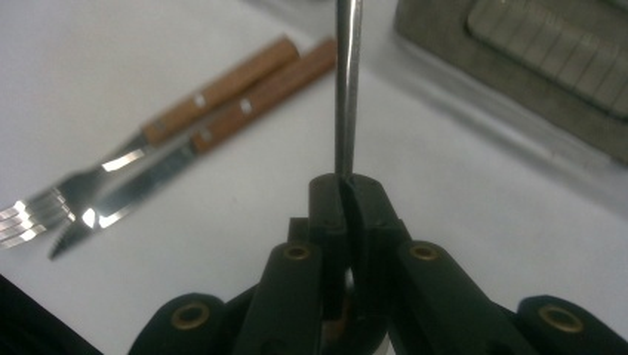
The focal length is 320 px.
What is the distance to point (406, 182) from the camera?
0.174 metres

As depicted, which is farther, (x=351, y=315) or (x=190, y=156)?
(x=190, y=156)

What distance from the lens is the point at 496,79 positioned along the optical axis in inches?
6.33

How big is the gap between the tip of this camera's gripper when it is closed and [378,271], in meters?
0.038

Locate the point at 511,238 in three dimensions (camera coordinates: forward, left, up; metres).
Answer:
(0.166, -0.103, -0.031)

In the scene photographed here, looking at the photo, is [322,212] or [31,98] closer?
[322,212]

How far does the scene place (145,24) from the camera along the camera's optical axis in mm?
201

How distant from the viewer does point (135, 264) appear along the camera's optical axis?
183 mm

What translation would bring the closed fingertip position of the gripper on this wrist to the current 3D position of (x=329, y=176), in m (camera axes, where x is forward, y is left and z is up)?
(0.006, 0.003, 0.009)

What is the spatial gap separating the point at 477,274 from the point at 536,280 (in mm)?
29

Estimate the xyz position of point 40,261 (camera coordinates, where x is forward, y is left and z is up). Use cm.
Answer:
(18.8, 16.1, -4.9)

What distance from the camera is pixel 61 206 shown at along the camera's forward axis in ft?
0.625

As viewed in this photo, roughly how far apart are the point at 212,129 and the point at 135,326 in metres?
0.119

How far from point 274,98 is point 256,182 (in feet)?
0.157

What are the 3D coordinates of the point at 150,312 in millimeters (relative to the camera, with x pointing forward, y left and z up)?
(180, 91, -76)

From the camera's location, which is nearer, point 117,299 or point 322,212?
point 322,212

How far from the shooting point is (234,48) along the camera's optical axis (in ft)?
0.633

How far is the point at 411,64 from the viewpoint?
0.181 meters

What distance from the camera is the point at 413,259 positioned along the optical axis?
0.071m

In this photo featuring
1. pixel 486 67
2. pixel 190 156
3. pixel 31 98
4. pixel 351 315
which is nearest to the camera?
pixel 351 315

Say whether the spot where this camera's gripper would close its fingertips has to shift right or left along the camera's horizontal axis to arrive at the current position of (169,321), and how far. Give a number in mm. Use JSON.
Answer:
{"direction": "left", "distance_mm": 34}

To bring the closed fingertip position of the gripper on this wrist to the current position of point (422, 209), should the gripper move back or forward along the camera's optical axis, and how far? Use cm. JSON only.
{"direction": "forward", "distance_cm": 5.9}

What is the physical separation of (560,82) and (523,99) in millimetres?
26

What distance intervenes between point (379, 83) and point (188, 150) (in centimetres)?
11.4

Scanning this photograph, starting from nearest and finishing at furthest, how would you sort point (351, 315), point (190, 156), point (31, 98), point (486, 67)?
1. point (351, 315)
2. point (486, 67)
3. point (190, 156)
4. point (31, 98)

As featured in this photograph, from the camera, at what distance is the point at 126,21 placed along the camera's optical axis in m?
0.202

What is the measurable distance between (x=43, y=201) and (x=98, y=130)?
0.176 feet
